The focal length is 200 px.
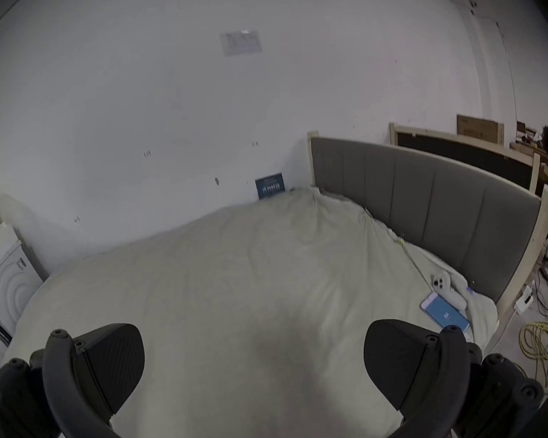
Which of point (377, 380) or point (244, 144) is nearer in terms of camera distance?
point (377, 380)

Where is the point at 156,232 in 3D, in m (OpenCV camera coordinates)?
(-0.732, 0.083, 1.118)

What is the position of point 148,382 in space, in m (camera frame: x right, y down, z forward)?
(-0.300, 0.406, 0.322)

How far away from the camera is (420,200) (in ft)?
1.740

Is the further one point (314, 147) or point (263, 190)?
point (263, 190)

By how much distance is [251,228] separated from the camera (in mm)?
913

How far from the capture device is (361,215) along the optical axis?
2.565 ft

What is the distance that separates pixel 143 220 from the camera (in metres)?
1.064

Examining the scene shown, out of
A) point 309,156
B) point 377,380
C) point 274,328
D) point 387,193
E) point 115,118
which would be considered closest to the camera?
point 377,380

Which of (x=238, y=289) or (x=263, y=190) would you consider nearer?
(x=238, y=289)

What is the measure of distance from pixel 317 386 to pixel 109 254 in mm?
1249

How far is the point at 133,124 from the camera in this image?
0.848 metres

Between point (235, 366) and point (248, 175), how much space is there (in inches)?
40.32

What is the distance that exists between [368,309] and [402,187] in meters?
0.411

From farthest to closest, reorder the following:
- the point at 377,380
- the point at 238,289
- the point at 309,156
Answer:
the point at 309,156 → the point at 238,289 → the point at 377,380

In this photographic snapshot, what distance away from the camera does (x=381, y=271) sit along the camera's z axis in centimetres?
53.9

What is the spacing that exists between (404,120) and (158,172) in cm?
199.2

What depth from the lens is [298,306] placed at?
505 mm

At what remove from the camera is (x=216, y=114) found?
99.8 centimetres

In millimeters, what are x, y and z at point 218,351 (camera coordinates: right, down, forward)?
(-130, 325, 412)

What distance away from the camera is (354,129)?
1.317m

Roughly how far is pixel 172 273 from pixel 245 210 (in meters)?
0.543

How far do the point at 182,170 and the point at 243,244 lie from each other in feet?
1.975
